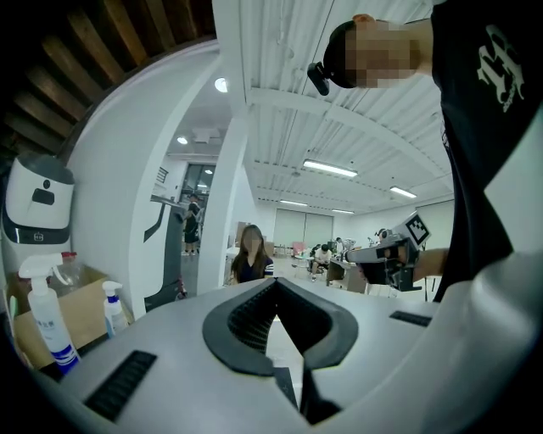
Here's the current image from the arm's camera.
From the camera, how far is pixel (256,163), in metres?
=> Roughly 3.168 m
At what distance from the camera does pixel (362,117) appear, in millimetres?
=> Roughly 1305 mm
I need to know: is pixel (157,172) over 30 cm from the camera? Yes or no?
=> Yes
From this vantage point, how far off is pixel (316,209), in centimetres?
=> Roughly 522.2 cm
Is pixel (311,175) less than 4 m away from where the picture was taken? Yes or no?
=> Yes
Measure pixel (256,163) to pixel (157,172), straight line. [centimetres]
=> Roughly 287.7 cm
